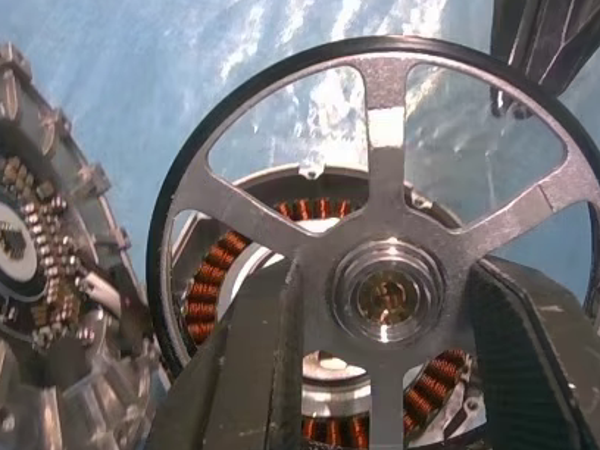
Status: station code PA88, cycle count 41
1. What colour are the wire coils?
Copper orange
2. Looking at this photo, what's the depth of point (531, 56)?
about 0.143 m
3. How much depth separates point (9, 378) from point (437, 18)?
about 0.204 m
4. From the camera, how far is point (506, 177)?
about 0.228 m
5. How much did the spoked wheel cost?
The photo can't show what the spoked wheel cost.
6. Given the spoked rotor at (388, 147) and point (91, 275), return the one farther from the camera.
point (91, 275)
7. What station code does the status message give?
PA88
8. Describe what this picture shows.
Dark gripper fingers are around a metal spoked wheel with a black rim, above a ring of wound wire coils, with another round metal assembly to the left on a shiny blue surface.
